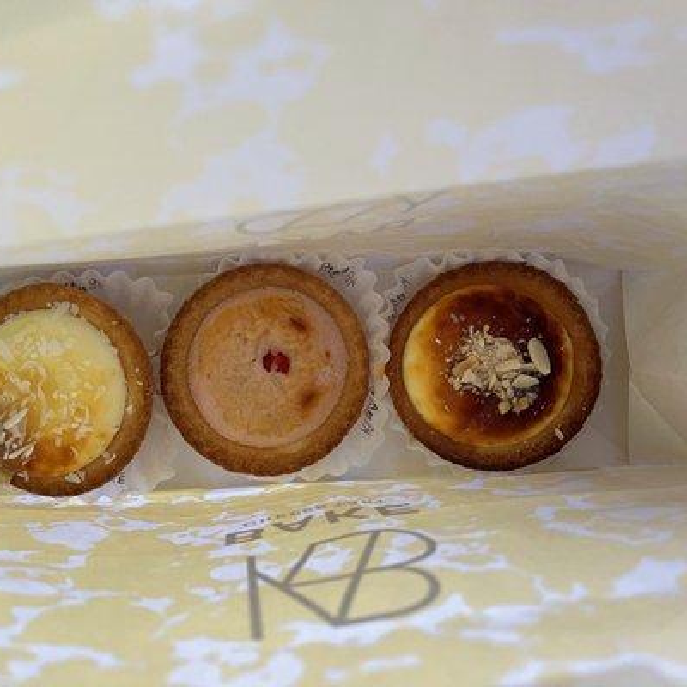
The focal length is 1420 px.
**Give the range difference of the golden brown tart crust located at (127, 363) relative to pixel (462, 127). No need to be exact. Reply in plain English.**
It's 13 cm deeper.

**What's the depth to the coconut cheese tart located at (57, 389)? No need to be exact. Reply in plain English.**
It's about 46 cm away.

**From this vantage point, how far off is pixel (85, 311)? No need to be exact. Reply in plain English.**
It's roughly 47 cm from the lens.

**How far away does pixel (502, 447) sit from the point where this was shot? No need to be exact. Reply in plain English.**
That's 48 cm.

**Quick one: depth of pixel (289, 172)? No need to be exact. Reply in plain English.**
It's roughly 34 cm from the lens.

